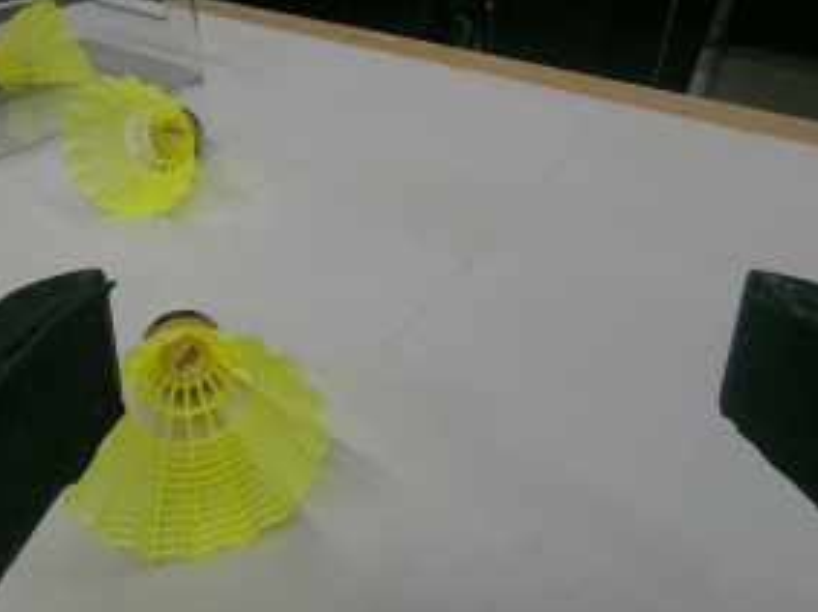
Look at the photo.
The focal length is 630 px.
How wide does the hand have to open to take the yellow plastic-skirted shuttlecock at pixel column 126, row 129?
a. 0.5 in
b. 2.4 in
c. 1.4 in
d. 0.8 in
b
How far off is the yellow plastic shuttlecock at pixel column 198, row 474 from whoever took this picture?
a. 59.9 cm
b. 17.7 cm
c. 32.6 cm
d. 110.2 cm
b
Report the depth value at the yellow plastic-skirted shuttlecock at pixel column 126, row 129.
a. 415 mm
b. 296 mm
b
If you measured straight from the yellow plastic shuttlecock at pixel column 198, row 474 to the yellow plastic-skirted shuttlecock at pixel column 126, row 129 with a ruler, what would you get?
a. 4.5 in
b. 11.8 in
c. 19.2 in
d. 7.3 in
d
